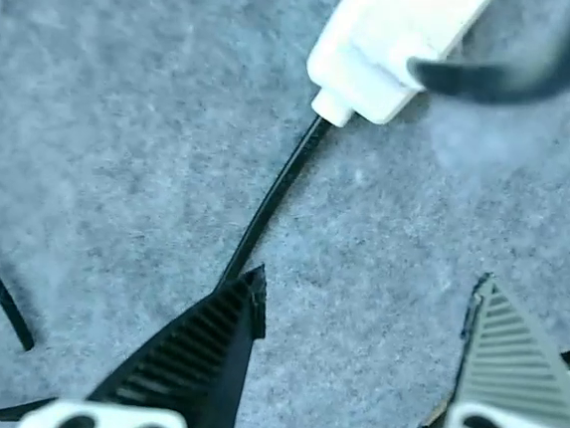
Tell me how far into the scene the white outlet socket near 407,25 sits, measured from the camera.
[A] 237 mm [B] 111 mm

[B]

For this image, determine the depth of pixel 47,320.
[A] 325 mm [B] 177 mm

[B]

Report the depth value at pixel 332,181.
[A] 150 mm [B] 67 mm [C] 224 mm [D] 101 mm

[A]

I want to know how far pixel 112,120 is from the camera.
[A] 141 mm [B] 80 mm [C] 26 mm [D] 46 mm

[A]

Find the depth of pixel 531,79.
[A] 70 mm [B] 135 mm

[B]

